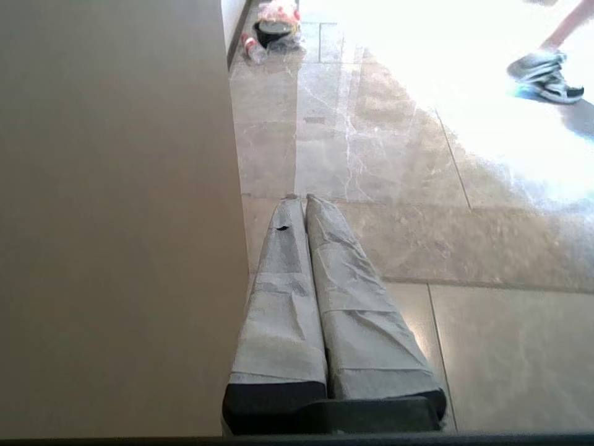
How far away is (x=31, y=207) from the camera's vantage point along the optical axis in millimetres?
165

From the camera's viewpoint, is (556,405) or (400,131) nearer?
(556,405)

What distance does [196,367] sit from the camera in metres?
0.469

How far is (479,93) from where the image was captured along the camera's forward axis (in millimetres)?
1509

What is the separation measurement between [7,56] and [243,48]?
174.1 centimetres

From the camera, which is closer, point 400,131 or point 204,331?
point 204,331

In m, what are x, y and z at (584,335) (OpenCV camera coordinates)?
(0.576, 0.227, 0.850)

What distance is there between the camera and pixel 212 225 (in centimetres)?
53.4

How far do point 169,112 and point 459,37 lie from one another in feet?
6.063

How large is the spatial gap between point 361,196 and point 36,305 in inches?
39.11

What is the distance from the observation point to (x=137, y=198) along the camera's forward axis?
28.0 cm

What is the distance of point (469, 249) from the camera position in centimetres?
99.6

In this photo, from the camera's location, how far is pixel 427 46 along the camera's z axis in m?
1.767

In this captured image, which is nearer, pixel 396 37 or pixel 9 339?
pixel 9 339

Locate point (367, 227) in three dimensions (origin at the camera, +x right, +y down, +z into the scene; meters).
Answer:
(0.174, 0.011, 1.039)

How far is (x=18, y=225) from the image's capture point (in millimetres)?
157

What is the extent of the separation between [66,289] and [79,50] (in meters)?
0.121

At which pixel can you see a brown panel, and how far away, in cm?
(57,217), 18.4 cm
